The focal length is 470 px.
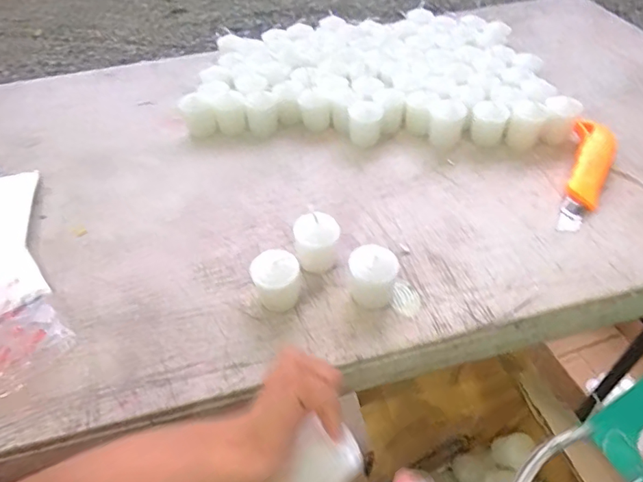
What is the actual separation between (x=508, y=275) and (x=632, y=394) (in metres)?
0.292

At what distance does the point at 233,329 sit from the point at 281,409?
0.499 feet

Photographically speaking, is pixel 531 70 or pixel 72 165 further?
pixel 531 70

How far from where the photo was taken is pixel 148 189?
1.651 ft

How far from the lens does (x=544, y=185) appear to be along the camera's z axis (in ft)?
1.624

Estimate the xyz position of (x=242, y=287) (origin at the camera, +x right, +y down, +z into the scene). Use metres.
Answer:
(-0.068, 0.040, 0.408)

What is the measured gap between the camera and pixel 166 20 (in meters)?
2.552

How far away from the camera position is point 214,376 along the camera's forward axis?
35.6 cm

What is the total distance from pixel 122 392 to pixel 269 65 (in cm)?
43.1

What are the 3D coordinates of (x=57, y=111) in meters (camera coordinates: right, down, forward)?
(-0.345, -0.169, 0.620)

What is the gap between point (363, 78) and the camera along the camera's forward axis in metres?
0.586

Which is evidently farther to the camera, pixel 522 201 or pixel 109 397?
pixel 522 201

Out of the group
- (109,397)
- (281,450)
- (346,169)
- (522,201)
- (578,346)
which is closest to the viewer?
(281,450)

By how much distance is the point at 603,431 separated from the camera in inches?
24.78

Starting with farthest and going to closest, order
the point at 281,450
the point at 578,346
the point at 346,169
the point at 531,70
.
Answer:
the point at 578,346, the point at 531,70, the point at 346,169, the point at 281,450

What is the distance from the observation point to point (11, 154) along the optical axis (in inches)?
22.35

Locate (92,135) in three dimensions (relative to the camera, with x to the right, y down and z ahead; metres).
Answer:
(-0.276, -0.127, 0.571)

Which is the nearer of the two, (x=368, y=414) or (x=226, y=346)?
(x=226, y=346)

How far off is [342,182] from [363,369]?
215mm

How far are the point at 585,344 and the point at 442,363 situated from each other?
0.963m

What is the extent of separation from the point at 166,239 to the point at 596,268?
0.393 m

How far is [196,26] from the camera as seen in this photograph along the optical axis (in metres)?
2.584

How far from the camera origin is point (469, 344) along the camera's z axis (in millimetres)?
386
